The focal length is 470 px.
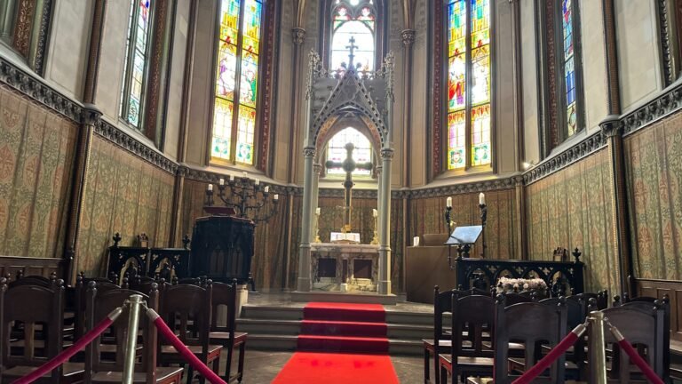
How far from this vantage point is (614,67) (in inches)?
339

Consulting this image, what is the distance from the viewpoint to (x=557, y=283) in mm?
9156

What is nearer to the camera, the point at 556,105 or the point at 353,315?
the point at 353,315

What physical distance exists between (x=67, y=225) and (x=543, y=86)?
1155cm

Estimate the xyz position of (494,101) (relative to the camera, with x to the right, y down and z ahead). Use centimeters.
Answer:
(481, -283, 1470)

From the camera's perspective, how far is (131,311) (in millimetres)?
2715

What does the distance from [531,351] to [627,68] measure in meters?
7.22

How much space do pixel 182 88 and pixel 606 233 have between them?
11.5m

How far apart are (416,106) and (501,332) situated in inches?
550

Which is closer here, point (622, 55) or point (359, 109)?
point (622, 55)

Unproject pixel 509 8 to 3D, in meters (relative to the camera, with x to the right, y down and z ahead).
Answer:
(5.23, -5.70, 14.55)

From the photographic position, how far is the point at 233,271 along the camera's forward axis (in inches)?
360

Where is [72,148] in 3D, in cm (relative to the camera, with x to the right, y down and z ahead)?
(-484, -78, 844)

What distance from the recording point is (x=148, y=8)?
40.8 feet

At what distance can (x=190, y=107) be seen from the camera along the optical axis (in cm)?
1423

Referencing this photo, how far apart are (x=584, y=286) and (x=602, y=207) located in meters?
1.70

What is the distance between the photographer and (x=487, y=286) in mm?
9414

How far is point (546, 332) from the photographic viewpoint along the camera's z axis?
3.24 metres

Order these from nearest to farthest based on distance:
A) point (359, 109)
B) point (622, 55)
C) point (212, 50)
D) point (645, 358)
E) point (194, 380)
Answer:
point (645, 358), point (194, 380), point (622, 55), point (359, 109), point (212, 50)

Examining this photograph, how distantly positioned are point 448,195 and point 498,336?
40.2 feet

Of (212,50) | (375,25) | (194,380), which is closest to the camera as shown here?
(194,380)

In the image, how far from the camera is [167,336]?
9.04 feet

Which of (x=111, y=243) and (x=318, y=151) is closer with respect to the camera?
(x=111, y=243)
